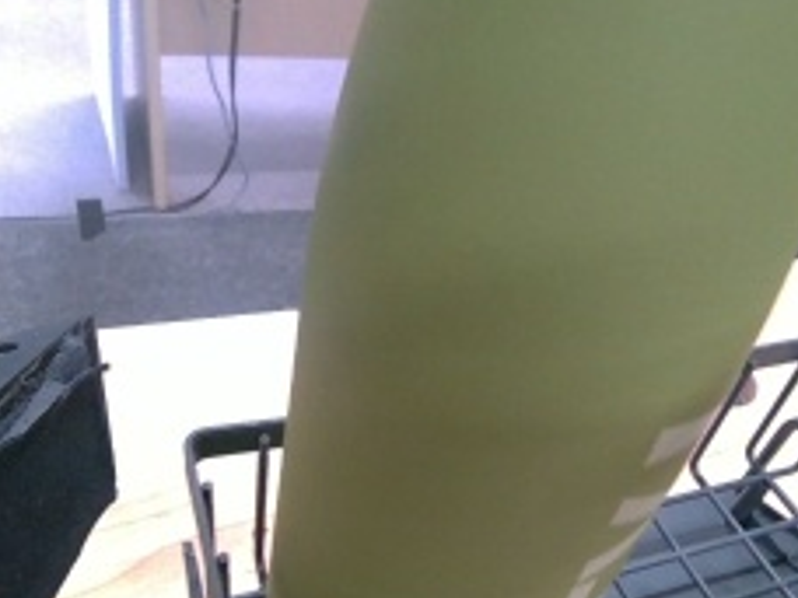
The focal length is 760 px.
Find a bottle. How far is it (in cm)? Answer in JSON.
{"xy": [533, 316], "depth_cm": 8.7}
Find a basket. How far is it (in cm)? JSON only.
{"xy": [726, 596], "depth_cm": 24.8}
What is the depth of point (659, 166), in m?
0.08
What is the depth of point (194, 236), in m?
1.53
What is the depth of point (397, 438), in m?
0.11
